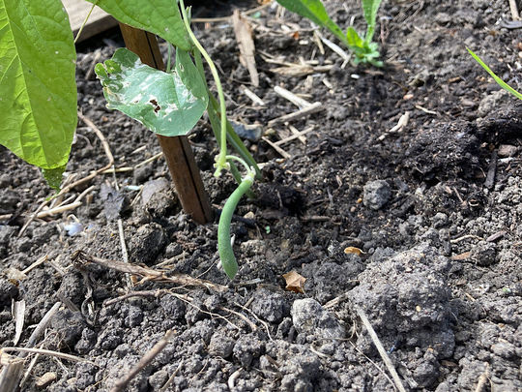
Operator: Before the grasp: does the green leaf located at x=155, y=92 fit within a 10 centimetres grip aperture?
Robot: Yes
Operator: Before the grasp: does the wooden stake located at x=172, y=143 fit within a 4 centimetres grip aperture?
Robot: Yes
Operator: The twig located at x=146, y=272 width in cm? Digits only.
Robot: 0.6
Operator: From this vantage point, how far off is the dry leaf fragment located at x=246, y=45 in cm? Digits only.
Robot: 69.6
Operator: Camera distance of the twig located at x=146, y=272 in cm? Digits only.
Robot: 48.5
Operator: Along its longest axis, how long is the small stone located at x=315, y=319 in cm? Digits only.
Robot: 3.5
